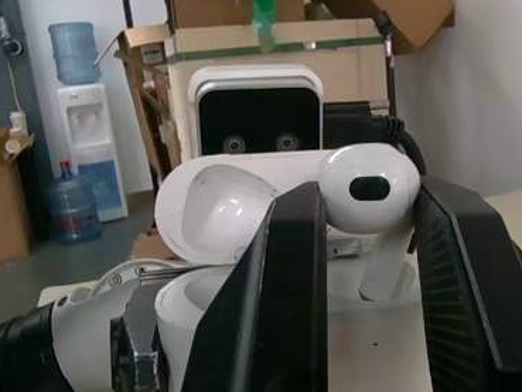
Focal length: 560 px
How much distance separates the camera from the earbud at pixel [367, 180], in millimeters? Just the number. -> 95
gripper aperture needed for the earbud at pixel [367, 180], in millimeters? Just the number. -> 17
